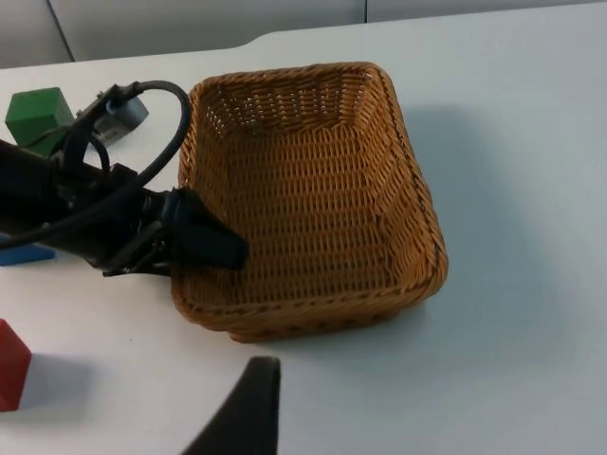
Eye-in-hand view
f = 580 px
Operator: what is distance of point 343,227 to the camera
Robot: 20.3 inches
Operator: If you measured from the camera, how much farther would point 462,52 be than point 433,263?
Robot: 11.5 inches
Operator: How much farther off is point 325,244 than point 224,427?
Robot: 16.5 inches
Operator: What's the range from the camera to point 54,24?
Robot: 30.5 inches
